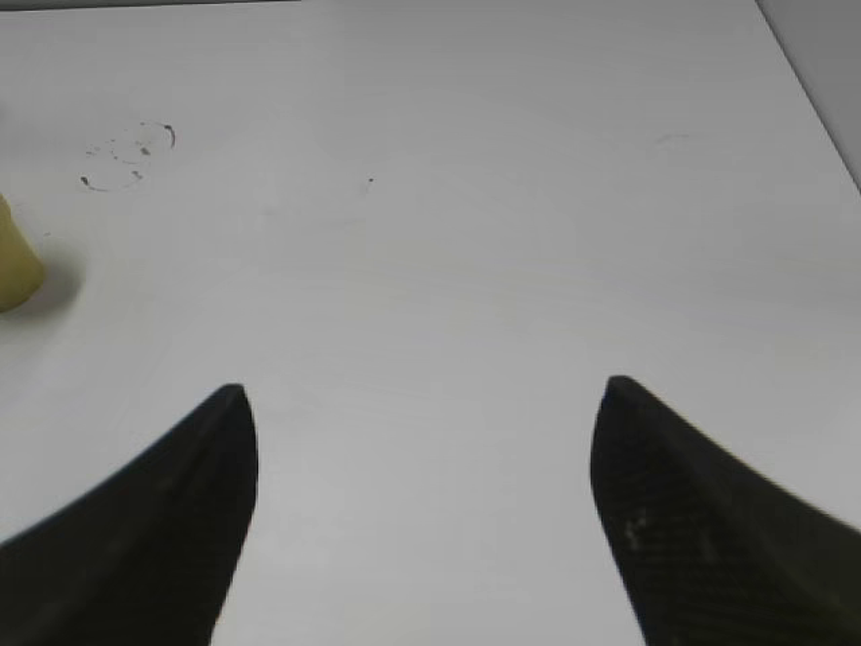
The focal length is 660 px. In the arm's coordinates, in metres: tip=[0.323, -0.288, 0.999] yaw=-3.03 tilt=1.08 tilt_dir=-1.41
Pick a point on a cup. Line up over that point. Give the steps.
Cup: at (16, 263)
Spot straight below the gripper: below the image
Offset right in the image ≈ -0.261 m
Offset up in the image ≈ 0.216 m
Image right, in the arm's axes = (cos(yaw), sin(yaw)) = (cos(-3.03), sin(-3.03)) = (-0.994, -0.111)
Image up, in the arm's axes = (-sin(yaw), cos(yaw)) = (0.111, -0.994)
Move = offset right × image right + offset up × image up = -0.261 × (-0.994, -0.111) + 0.216 × (0.111, -0.994) = (0.283, -0.186) m
Target = tip + move = (0.323, -0.288) + (0.283, -0.186) = (0.606, -0.474) m
Length of the move = √(0.283² + (-0.186)²) = 0.339 m
Already lined up (within 0.02 m)? 0.339 ≥ 0.02, so no
